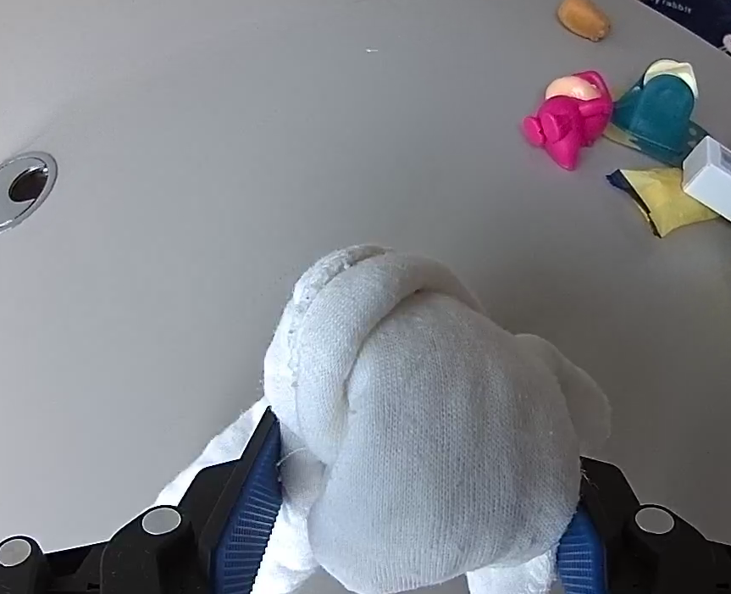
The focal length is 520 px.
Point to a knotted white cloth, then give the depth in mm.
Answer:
[425,432], 78 mm

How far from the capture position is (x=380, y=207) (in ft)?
0.81

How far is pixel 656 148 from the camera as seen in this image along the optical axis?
282 mm

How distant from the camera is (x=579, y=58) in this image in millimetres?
344

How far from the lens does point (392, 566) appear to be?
7.6cm

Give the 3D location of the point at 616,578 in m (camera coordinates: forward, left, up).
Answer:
(0.064, -0.037, -0.043)

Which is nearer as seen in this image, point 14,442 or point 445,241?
point 14,442

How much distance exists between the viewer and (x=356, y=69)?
31.3cm

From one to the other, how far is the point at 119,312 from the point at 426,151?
0.566 ft

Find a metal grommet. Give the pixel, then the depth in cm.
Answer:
[10, 181], 25.1 cm

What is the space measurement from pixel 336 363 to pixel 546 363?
0.04m

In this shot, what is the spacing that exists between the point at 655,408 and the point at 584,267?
0.07 metres

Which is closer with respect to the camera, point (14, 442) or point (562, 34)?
point (14, 442)

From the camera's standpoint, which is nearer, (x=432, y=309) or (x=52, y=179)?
(x=432, y=309)

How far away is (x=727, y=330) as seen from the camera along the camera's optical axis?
212 mm

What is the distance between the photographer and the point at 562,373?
9.9cm

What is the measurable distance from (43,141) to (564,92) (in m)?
0.31

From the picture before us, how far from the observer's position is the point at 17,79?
0.24 metres

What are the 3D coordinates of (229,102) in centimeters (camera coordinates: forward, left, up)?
(29.1, 8.3, 11.6)

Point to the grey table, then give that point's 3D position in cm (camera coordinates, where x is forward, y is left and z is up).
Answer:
(154, 305), at (21.1, 9.0, -0.3)
